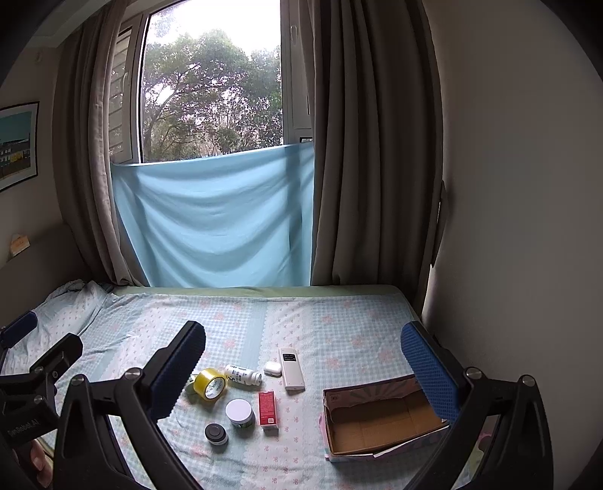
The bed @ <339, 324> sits 32 inches from the camera.
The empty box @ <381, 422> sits 18 inches from the camera.
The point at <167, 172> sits 41 inches from the camera.
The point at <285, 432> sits 18 inches from the camera.
